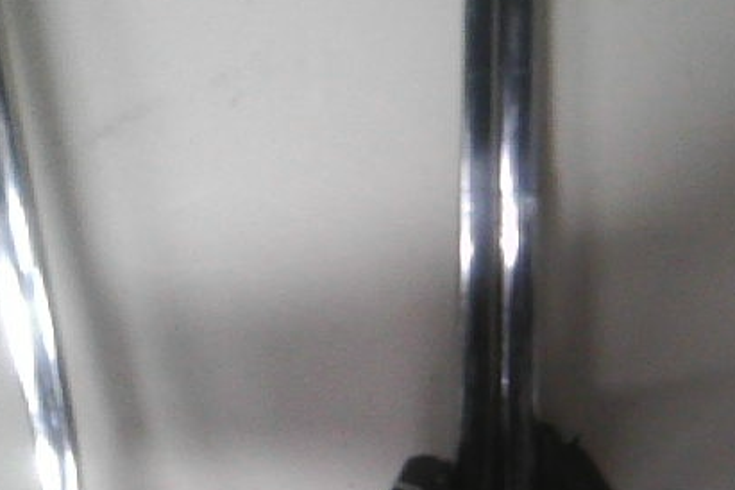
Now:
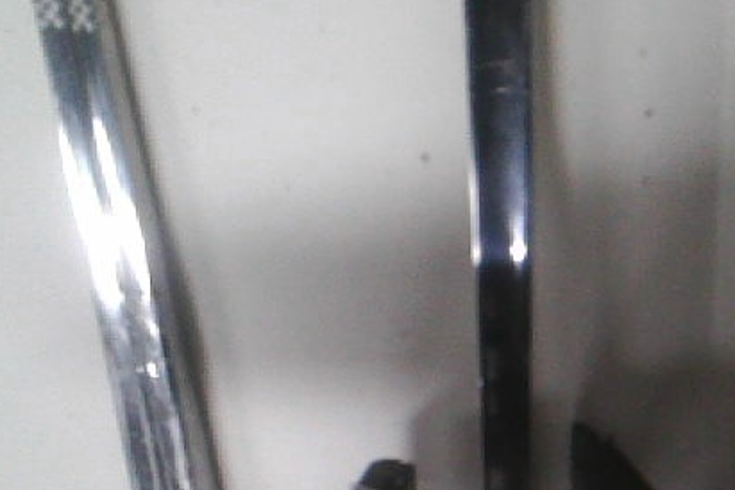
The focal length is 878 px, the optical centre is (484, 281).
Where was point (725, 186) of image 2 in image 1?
out of view
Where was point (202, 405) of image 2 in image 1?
[532, 330]
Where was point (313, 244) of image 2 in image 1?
[701, 143]
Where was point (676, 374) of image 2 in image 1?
out of view
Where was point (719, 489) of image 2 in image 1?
out of view
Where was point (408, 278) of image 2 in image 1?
out of view
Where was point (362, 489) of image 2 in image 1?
on the gripper
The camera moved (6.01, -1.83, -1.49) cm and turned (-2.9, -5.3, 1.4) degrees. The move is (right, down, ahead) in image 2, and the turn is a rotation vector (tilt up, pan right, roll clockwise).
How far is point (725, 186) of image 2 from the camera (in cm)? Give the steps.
In image 1: out of view, so can't triangulate
Estimated depth ≈ 10.8 cm
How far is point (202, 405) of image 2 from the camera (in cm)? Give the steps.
In image 1: (532, 330)
Lens distortion: small
Corrected for the turn = (532, 330) rotated by (2.9, 5.3, -1.4) degrees = (615, 284)
Disparity in x = 615 − 202 = 413 px
Pixels from centre = 615 − 484 = 131 px
Depth = (focal length × move right − pixels from centre × move ahead) ÷ disparity = (878 × 6.01 − 131 × (-1.49)) ÷ 413 = (5276.78 − (-195.19)) ÷ 413 = 5471.97 ÷ 413 = 13.2 cm
